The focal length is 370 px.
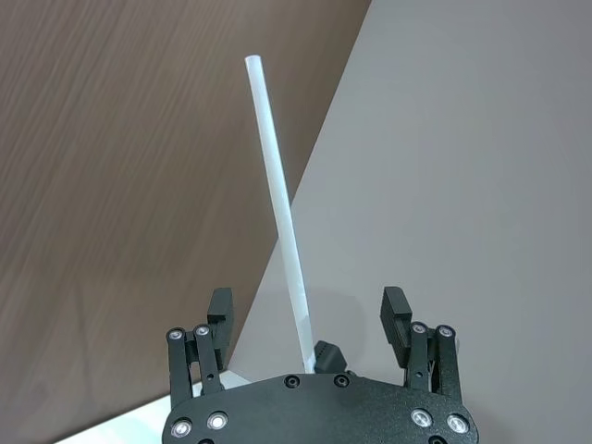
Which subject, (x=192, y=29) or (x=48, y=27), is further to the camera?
(x=192, y=29)

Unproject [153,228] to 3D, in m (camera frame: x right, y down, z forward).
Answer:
(-0.186, 0.015, 0.468)

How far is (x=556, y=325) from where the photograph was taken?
0.530 metres

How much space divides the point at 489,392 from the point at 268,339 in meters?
0.427

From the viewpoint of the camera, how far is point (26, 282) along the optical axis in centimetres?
35.3

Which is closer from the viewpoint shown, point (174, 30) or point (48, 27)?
point (48, 27)

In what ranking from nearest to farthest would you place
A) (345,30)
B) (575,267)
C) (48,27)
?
(48,27), (575,267), (345,30)

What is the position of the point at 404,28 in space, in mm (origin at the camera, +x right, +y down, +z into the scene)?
(205, -359, 691)

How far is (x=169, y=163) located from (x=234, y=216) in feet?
0.645

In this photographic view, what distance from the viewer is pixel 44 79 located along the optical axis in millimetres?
304

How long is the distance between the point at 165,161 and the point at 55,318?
0.212 metres

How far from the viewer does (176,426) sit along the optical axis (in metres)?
0.122

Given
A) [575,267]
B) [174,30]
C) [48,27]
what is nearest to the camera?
[48,27]

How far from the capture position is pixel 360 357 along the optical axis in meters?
0.694

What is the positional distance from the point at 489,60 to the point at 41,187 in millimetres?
664

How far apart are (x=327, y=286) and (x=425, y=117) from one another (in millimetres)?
369

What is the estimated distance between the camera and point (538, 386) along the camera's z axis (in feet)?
1.756

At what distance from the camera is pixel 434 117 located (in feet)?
2.124

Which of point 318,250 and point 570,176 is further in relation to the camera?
point 318,250

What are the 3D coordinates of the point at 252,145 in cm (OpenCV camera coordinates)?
(-7.5, -11.6, 60.0)

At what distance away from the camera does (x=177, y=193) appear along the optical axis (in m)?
0.487

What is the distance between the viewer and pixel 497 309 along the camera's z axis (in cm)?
57.3

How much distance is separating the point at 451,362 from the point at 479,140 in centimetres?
54.6
